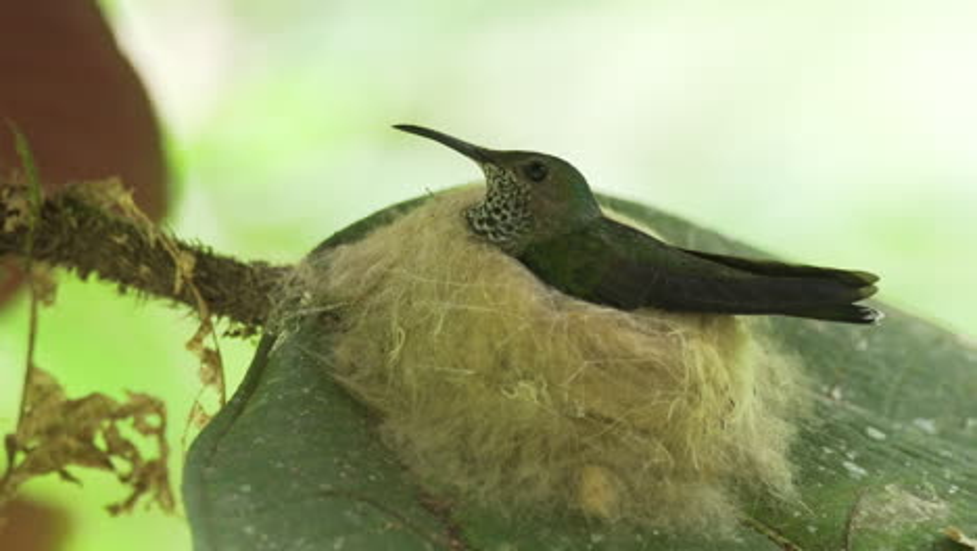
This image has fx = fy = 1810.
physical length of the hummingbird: 10.7 cm
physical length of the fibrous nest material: 10.6 cm
